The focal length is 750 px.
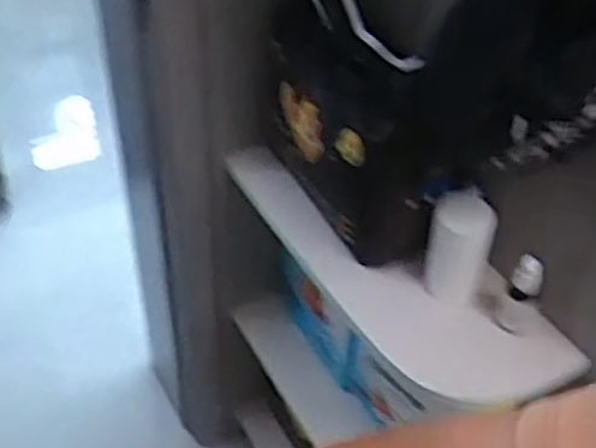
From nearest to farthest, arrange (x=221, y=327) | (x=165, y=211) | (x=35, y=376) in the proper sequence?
(x=165, y=211)
(x=221, y=327)
(x=35, y=376)

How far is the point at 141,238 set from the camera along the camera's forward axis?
56.97 inches

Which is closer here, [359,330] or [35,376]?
[359,330]

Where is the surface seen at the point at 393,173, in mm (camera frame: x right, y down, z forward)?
(109, -58, 853)

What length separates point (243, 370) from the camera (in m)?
1.47

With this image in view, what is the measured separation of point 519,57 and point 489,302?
34.5cm

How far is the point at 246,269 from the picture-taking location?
130.0 centimetres

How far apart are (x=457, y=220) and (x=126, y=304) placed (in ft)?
3.88

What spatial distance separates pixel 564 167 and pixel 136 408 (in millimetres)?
1276

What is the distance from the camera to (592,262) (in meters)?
0.82

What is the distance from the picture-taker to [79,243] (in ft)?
6.59

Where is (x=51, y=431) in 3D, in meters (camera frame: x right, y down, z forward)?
(-0.578, 0.486, 1.764)

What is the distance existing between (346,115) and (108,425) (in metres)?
1.19

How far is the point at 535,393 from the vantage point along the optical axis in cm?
82.3

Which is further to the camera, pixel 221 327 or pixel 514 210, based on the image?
pixel 221 327

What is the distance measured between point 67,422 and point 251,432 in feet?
1.62

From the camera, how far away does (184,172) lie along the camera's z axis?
1148mm

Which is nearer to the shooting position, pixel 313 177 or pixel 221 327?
pixel 313 177

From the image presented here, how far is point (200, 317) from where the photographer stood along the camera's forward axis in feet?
4.52

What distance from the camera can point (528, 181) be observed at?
0.79 m

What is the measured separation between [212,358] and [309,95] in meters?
0.69

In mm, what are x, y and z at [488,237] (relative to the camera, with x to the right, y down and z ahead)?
(221, 15, 864)

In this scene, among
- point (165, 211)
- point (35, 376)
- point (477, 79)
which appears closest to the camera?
point (477, 79)
